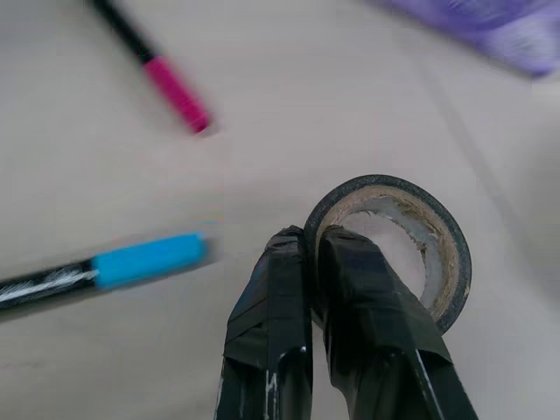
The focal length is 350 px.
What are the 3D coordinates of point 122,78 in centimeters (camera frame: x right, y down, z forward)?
(-6.3, -5.5, 14.1)

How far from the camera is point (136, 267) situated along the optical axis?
113 millimetres

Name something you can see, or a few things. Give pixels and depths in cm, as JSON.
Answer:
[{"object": "black tape roll", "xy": [413, 234], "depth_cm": 11.3}]

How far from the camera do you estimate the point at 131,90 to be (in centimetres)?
14.0

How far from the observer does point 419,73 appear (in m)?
0.177

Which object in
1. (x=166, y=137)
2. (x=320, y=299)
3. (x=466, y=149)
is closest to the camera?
(x=320, y=299)

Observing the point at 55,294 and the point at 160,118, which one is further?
the point at 160,118

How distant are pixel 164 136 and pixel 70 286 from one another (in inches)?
2.51

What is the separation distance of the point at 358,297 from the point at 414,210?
2.03 inches

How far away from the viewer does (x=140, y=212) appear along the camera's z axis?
12.3cm

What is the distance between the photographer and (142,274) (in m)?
0.113

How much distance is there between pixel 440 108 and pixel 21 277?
0.620 ft

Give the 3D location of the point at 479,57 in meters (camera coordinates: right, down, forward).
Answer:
(0.110, -0.083, 0.185)

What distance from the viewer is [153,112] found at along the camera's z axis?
13.9 centimetres

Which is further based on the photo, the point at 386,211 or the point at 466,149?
the point at 466,149

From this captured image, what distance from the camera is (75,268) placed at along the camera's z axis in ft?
0.365

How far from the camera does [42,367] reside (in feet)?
0.330

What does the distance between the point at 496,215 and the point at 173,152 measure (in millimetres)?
142
